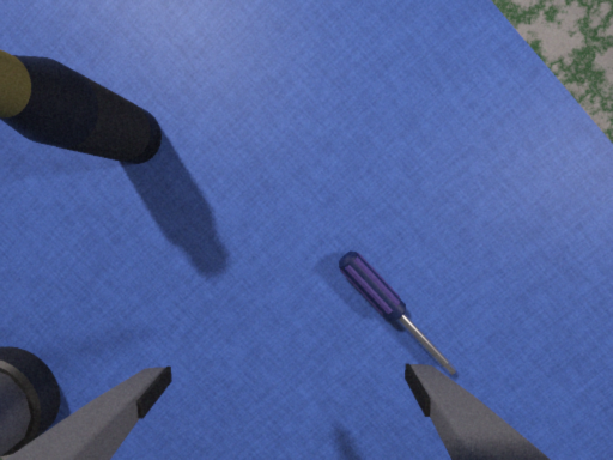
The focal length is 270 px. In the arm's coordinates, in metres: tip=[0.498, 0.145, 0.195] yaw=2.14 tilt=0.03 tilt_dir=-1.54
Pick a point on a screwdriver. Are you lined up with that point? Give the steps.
Screwdriver: at (387, 301)
Going straight down, the gripper lands at: (304, 281)
Offset right in the image ≈ 0.064 m
Offset up in the image ≈ -0.010 m
Image right, in the arm's axes = (cos(yaw), sin(yaw)) = (cos(2.14), sin(2.14)) = (-0.539, 0.842)
Image up, in the arm's axes = (-sin(yaw), cos(yaw)) = (-0.842, -0.539)
Move = offset right · image right + offset up · image up = 0.064 · (-0.539, 0.842) + (-0.010) · (-0.842, -0.539) = (-0.026, 0.059) m
Goal = tip + move = (0.498, 0.145) + (-0.026, 0.059) = (0.472, 0.204) m
Distance to move = √((-0.026)² + 0.059²) = 0.064 m
Lined up (within 0.02 m)? 0.064 ≥ 0.02, so no
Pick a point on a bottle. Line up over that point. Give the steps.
Bottle: at (73, 112)
Going straight down, the gripper lands at: (304, 281)
Offset right in the image ≈ -0.115 m
Offset up in the image ≈ 0.115 m
Image right, in the arm's axes = (cos(yaw), sin(yaw)) = (cos(2.14), sin(2.14)) = (-0.539, 0.842)
Image up, in the arm's axes = (-sin(yaw), cos(yaw)) = (-0.842, -0.539)
Move = offset right · image right + offset up · image up = -0.115 · (-0.539, 0.842) + 0.115 · (-0.842, -0.539) = (-0.035, -0.159) m
Goal = tip + move = (0.498, 0.145) + (-0.035, -0.159) = (0.463, -0.014) m
Distance to move = √((-0.035)² + (-0.159)²) = 0.163 m
Lined up before the move (within 0.02 m)? 0.163 ≥ 0.02, so no
